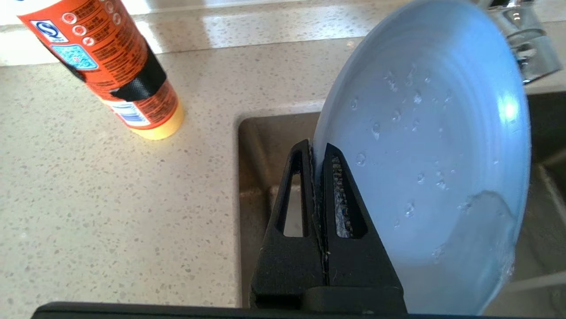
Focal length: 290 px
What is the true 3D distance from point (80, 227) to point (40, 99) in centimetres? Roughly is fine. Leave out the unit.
17
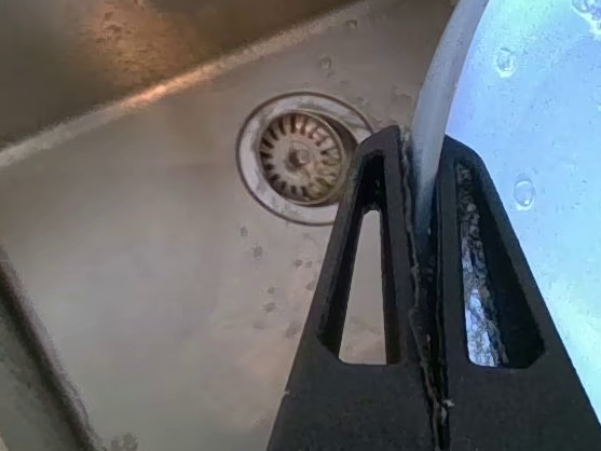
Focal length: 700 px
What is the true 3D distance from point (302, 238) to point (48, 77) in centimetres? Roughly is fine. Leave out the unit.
21
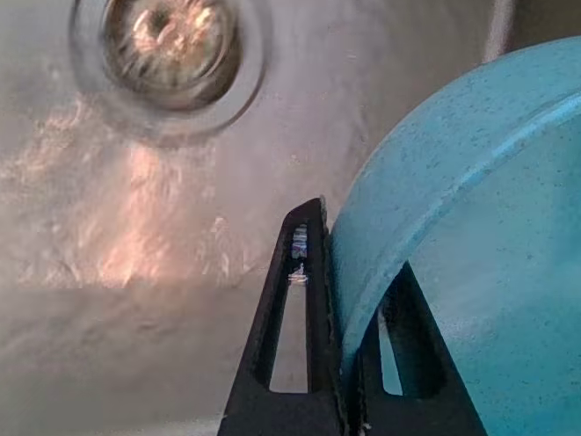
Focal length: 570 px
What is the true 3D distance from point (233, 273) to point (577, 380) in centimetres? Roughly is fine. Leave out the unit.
25
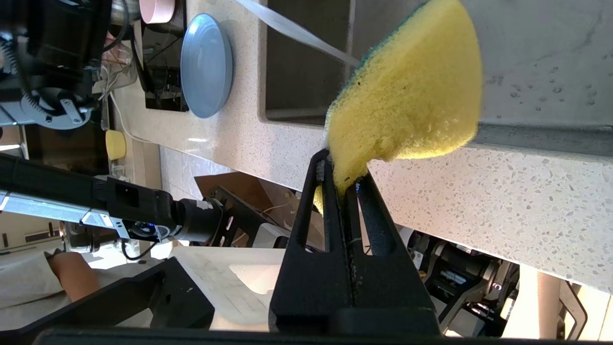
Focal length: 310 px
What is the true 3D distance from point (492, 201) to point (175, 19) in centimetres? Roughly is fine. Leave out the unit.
76
